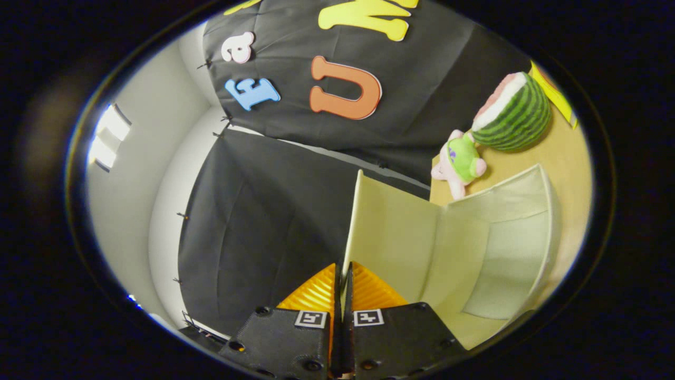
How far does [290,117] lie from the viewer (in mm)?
789

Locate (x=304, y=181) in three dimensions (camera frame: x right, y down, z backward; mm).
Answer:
(-210, -62, -917)

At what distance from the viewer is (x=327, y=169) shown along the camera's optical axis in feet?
3.112

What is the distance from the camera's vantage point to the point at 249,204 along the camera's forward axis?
0.854m

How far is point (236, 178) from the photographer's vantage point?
2.938 ft

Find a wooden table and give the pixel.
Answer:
(569, 158)

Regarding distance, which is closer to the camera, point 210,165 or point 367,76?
point 367,76

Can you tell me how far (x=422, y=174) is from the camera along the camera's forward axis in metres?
0.921

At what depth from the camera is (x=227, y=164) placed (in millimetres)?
917

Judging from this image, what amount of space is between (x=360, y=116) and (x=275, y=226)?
741 mm

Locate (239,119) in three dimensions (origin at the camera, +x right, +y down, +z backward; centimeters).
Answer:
(-70.0, -56.4, -89.9)

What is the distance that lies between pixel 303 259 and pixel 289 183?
0.474m

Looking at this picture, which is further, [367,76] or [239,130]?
[239,130]

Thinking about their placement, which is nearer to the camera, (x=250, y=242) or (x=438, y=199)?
(x=438, y=199)

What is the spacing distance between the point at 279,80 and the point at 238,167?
2.144ft

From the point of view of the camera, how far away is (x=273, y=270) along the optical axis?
748mm

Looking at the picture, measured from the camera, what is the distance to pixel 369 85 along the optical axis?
0.496 m

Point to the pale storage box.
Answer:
[506,253]

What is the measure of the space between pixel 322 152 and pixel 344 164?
0.162m
